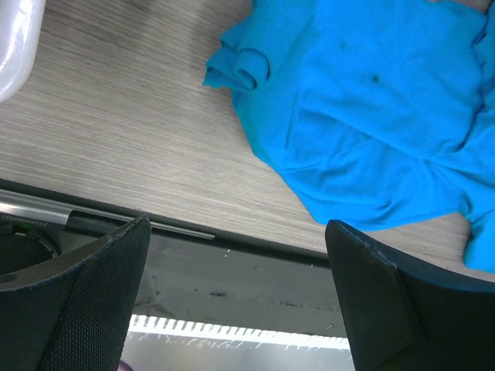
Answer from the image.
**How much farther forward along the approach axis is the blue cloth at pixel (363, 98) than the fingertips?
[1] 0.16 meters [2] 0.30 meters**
[1]

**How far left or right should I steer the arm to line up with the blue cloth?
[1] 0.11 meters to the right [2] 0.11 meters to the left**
[1]

